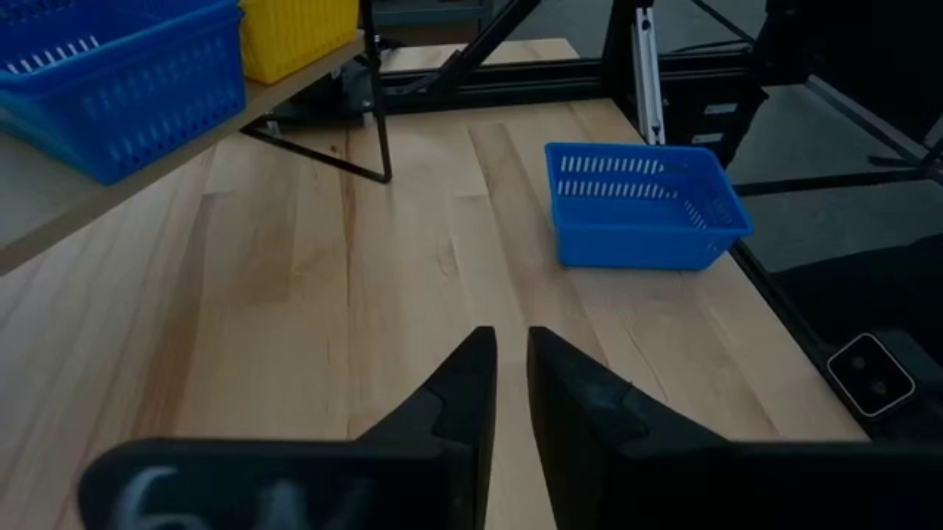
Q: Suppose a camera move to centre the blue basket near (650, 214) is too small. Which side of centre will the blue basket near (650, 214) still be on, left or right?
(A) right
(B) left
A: (A)
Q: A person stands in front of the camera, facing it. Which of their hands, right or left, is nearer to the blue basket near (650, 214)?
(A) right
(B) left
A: (B)
